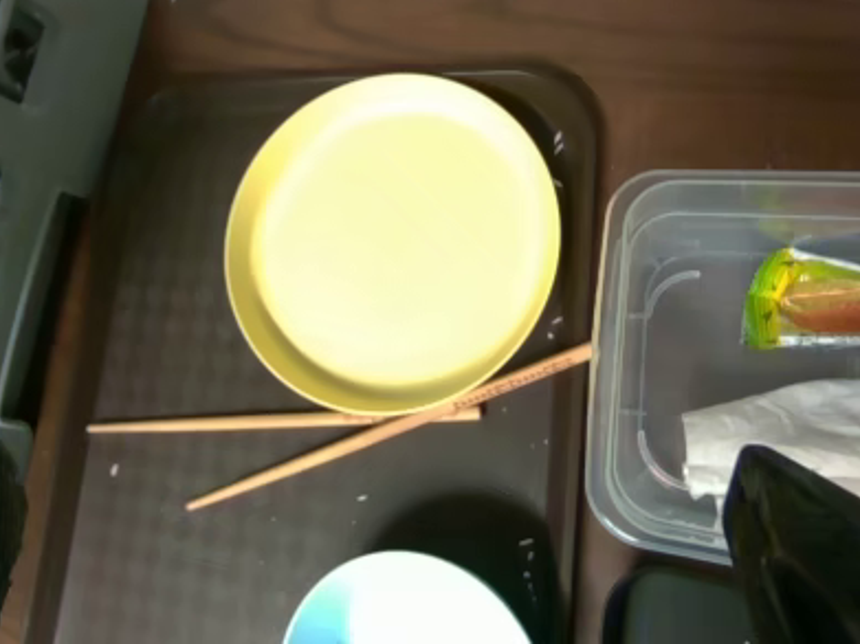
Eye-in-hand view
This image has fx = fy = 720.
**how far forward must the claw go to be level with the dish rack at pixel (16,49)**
34.7 centimeters

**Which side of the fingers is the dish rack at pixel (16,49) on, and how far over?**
20.4 centimeters to the left

